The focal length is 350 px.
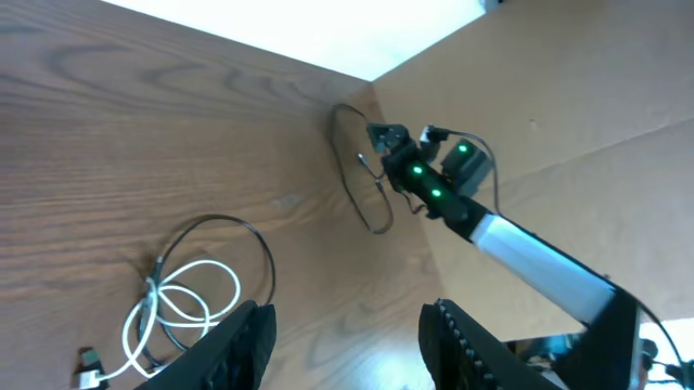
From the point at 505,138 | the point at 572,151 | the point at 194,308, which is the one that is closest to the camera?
the point at 194,308

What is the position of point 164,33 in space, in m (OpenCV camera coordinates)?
(-0.274, -0.241, 0.516)

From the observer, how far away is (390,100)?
1.026m

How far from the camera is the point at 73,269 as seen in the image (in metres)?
0.342

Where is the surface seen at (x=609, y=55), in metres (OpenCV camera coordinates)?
(0.563, -0.303, 0.753)

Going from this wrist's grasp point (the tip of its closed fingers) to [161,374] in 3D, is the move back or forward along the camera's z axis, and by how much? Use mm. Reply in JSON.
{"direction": "back", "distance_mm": 38}

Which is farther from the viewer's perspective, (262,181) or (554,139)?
(554,139)

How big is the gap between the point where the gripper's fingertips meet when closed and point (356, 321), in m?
0.598

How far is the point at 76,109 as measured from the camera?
389 millimetres

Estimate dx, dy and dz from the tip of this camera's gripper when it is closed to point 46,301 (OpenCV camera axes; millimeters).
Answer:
(-277, 64, 224)

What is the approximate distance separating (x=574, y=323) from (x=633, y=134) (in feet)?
1.519

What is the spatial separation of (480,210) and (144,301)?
17.88 inches

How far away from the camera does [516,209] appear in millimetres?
895

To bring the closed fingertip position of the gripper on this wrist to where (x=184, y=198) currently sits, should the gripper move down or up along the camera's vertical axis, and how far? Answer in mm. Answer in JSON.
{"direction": "up", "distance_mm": 29}

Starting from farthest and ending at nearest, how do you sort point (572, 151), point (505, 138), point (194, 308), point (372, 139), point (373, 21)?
point (505, 138)
point (572, 151)
point (373, 21)
point (372, 139)
point (194, 308)

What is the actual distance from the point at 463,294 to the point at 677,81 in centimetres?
67.6

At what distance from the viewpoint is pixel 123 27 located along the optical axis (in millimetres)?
465

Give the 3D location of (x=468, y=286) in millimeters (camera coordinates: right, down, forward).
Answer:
(332, 254, 980)

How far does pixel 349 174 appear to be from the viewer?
797 mm

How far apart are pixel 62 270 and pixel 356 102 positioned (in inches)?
29.30

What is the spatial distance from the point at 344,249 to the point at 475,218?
0.272 metres

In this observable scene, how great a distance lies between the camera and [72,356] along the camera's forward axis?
32.1cm

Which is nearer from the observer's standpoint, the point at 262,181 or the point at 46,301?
the point at 46,301

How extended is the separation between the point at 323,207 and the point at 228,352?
61.4cm

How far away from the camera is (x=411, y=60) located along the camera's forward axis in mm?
976

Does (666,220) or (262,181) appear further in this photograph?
(666,220)

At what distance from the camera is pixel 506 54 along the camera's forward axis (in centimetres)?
85.5
